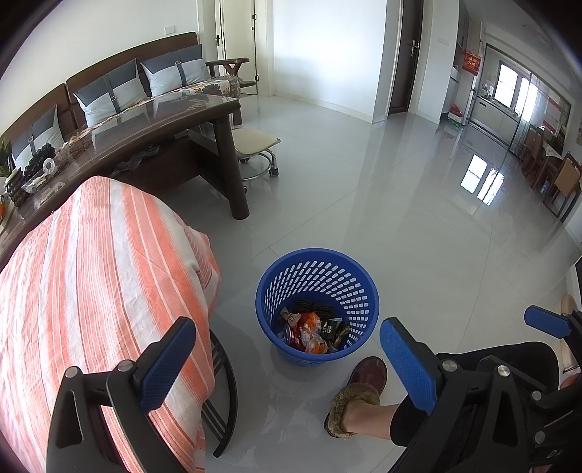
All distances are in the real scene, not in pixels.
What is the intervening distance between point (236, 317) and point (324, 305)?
0.890 feet

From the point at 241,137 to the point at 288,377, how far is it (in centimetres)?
100.6

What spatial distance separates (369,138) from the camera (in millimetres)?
1512

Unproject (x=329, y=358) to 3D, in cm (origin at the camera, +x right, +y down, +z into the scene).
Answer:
(7.4, 18.7, 35.1)

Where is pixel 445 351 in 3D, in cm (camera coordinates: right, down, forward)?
(54.1, 34.3, 56.3)

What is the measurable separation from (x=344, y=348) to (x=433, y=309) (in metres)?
0.418

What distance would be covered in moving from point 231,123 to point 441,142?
6.784 ft

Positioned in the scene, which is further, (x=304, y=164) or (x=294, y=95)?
(x=294, y=95)

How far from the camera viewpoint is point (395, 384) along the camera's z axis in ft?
1.706

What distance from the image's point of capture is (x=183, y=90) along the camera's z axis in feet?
3.933

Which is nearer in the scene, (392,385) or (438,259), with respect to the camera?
(392,385)

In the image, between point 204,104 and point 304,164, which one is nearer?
point 204,104

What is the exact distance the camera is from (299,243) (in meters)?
0.835

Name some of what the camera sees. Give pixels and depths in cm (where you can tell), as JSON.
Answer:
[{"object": "glossy tiled floor", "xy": [400, 204], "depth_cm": 100.7}, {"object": "blue perforated trash basket", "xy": [317, 271], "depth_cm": 55.4}, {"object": "long dark wooden table", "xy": [153, 127], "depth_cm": 46.1}, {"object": "dark red fur-trimmed slipper", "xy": [358, 389], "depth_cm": 43.5}, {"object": "small wheeled stool", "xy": [255, 140], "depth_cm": 93.5}, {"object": "orange-and-white striped cloth", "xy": [91, 284]}]

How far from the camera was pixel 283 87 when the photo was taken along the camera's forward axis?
7.136 feet

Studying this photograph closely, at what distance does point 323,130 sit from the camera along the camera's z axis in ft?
5.137

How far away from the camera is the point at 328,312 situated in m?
0.609

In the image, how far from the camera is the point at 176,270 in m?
0.210
